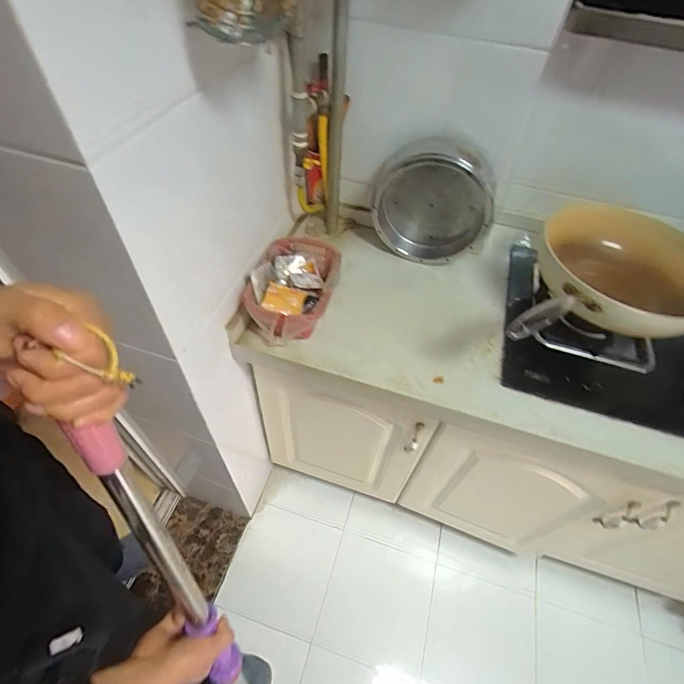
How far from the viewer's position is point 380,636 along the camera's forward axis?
111.6 cm

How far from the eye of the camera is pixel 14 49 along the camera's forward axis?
0.284 m

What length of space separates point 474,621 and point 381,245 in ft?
3.548

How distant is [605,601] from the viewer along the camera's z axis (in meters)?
1.120

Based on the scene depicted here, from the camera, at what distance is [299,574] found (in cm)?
119.1

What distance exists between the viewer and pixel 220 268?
694 millimetres

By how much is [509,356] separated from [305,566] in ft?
2.986

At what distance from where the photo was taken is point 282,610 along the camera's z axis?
3.684ft

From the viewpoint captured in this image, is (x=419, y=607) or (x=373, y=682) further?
(x=419, y=607)

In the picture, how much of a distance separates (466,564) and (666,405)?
79.4cm

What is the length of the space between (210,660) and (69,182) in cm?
54.2

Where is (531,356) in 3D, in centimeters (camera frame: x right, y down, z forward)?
(35.1, 2.6, 73.5)

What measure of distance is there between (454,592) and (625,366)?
0.850 meters

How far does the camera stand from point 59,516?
1.724 ft

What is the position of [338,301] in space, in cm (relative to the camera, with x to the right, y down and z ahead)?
(-0.8, -8.1, 80.3)

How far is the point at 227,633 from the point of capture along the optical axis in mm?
498

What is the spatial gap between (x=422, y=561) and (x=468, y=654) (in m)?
0.245

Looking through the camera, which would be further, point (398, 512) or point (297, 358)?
point (398, 512)

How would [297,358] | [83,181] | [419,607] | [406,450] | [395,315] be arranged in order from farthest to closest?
[419,607]
[406,450]
[395,315]
[297,358]
[83,181]

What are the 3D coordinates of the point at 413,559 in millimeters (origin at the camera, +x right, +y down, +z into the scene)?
(221, 672, 1224)

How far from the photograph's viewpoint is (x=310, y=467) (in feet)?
3.879

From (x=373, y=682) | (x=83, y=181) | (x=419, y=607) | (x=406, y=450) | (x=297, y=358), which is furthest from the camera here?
(x=419, y=607)
